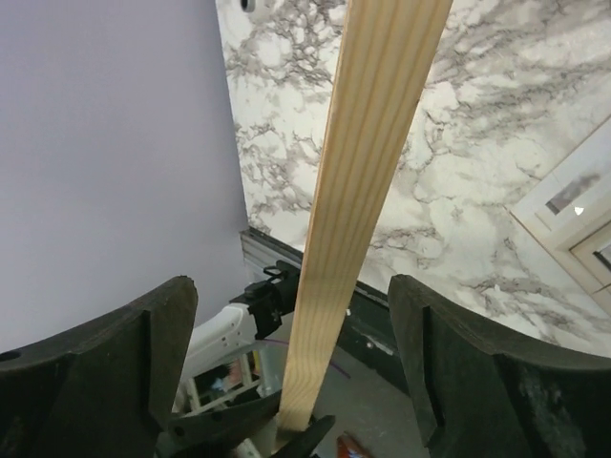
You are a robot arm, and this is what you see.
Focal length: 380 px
Could you check if point column 433, row 388 is closer to the camera than 6 cm? (Y/N) -> N
Which object has the greater depth, point column 120, row 197 or point column 345, row 131? -> point column 120, row 197
what is distance of point column 592, row 108 to the camera -> approximately 27.3 cm
Point column 197, row 215 and point column 559, row 197: which of them is farther from the lens? -> point column 197, row 215
how far away is point column 431, row 370 from the camera in this shot -> approximately 9.6 cm
Any idea how far point column 431, row 370 is from point column 197, row 215? -> approximately 83.3 cm
Please give distance of point column 592, row 108 from point column 559, row 197. -> approximately 6.9 cm
